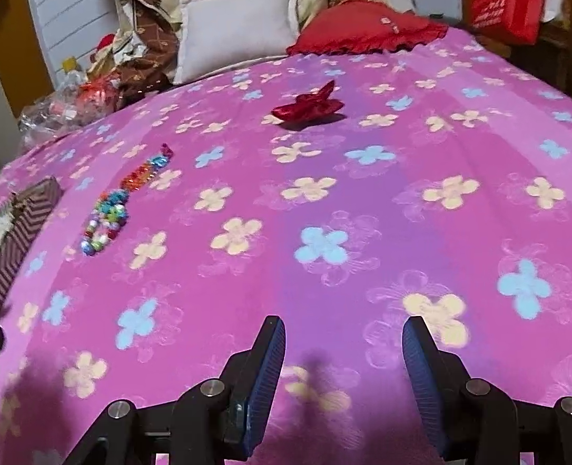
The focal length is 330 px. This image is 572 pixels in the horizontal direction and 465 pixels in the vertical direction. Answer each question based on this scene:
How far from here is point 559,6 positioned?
590mm

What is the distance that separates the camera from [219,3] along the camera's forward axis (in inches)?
35.49

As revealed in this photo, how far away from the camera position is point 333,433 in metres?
0.129

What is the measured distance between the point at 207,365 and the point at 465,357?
5.54 inches

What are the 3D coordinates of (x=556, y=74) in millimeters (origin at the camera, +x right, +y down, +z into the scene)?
(863, -548, 695)

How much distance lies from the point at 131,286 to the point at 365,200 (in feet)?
0.648

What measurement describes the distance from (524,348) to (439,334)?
4.9cm

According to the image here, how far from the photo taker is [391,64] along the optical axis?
511 mm

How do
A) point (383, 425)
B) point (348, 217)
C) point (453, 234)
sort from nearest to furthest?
point (383, 425) < point (453, 234) < point (348, 217)

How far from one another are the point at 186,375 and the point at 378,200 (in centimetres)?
18.3

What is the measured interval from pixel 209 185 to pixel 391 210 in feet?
0.592

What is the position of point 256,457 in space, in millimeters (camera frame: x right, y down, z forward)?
(-18, 106, 127)

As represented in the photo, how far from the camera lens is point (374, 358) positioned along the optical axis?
151mm

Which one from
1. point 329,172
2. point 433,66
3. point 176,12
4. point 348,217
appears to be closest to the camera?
point 348,217

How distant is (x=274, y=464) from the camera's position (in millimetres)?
123

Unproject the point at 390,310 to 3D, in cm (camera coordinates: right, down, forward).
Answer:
(5.7, 4.3, 16.9)

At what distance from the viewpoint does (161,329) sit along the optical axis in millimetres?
199

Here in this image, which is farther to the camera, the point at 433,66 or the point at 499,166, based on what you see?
the point at 433,66

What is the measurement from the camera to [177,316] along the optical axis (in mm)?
204

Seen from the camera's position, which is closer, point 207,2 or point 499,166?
point 499,166

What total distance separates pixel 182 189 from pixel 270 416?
0.250 meters

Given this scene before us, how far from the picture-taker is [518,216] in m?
0.193

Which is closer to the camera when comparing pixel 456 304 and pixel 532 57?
pixel 456 304
